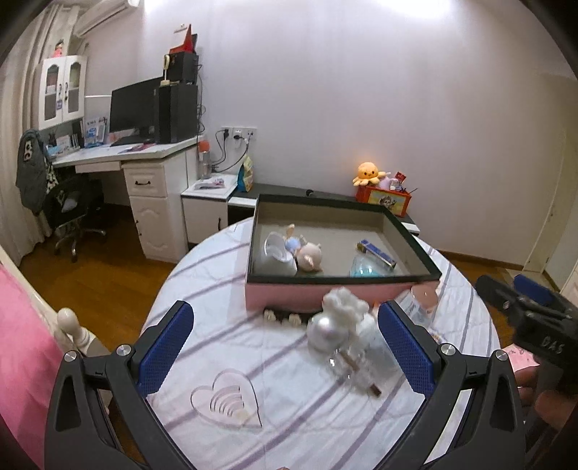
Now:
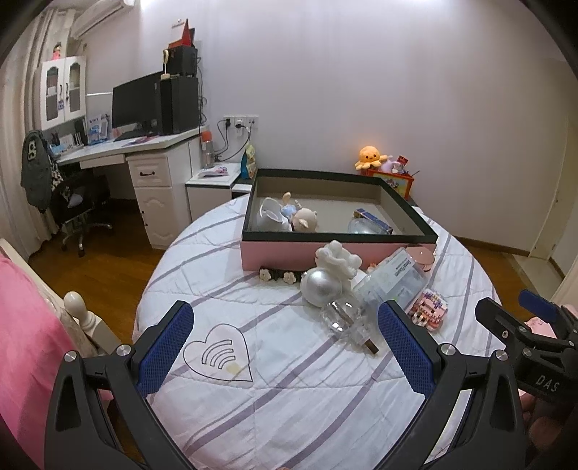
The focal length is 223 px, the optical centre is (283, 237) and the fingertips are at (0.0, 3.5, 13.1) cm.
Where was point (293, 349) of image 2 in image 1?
[300, 394]
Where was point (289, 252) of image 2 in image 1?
[295, 294]
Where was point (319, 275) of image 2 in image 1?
[326, 322]
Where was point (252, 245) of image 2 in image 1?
[257, 287]
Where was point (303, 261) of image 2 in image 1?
[308, 302]
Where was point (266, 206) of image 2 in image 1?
[269, 241]
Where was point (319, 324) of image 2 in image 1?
[325, 368]
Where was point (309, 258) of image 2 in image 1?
[314, 300]
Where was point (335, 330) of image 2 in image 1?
[340, 374]
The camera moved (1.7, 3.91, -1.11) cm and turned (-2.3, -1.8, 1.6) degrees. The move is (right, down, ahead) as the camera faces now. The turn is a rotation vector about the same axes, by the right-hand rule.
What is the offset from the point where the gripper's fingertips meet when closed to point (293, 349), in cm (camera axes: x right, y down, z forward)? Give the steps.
Same point in image 1: (300, 394)
Lens distortion: too large to triangulate
Depth ~ 19.4 cm
Right of the camera ~ 1.0 cm
Down from the camera ~ 10.6 cm
From the fingertips = (right, down, depth) - fingertips = (1.0, 10.6, 19.4) - (0.0, 3.5, 13.1) = (1.0, 7.1, 6.3) cm
If I closed now, would that point be between the fingertips? no
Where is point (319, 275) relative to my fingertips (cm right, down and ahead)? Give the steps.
Same point in image 1: (326, 322)
Lens distortion: too large to triangulate
Depth ~ 23.0 cm
Right of the camera = (x - centre x) * depth / focal length = (319 - 283) * 23.0 / 223 = 3.7 cm
Down from the camera = (y - centre y) * depth / focal length = (275 - 237) * 23.0 / 223 = 3.9 cm
From the fingertips = (right, down, depth) - fingertips = (3.7, 3.9, 23.0) - (0.0, 3.5, 13.1) = (3.7, 0.4, 9.9) cm
If I closed now, would that point be between the fingertips? no
